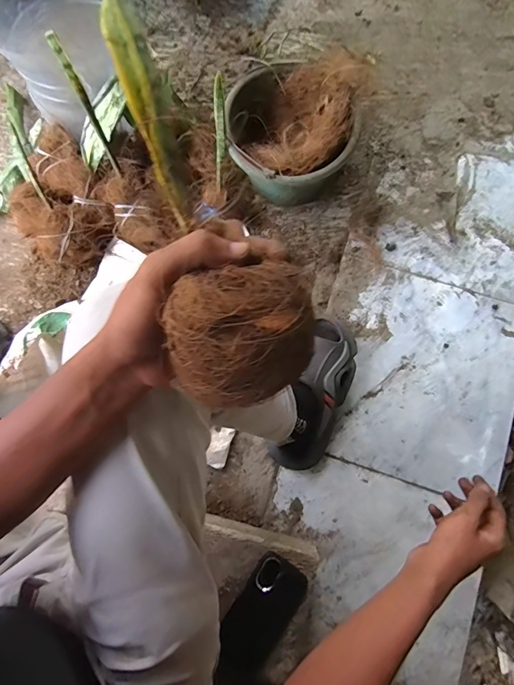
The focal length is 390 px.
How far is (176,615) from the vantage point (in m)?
0.340

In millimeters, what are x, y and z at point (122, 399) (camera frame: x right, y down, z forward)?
(-93, 40, 268)

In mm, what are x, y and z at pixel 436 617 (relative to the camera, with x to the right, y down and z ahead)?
(324, 495, 696)

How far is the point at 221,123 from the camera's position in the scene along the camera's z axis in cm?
66.5

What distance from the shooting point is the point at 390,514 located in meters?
0.713

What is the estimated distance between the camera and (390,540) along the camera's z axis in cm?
70.4

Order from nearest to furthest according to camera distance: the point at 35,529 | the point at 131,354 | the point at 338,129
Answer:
the point at 131,354 → the point at 35,529 → the point at 338,129

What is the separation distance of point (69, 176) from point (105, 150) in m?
0.091

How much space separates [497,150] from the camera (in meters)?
0.859

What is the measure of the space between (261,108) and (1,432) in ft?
2.438

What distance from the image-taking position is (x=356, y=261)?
0.807 m

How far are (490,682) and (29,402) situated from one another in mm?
1491

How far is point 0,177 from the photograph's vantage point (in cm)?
85.5

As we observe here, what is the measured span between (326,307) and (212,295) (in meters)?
0.614

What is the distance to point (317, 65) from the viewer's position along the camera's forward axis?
0.713 m

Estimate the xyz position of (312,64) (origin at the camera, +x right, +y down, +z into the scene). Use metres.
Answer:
(0.104, -0.519, 0.720)

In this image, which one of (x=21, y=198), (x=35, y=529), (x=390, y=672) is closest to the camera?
(x=390, y=672)

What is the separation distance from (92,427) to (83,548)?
0.137 metres

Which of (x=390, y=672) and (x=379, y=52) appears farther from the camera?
(x=379, y=52)

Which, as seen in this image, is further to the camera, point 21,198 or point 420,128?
point 420,128

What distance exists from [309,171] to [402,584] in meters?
0.622

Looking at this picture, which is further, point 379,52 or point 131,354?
point 379,52

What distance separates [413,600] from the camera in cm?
38.8
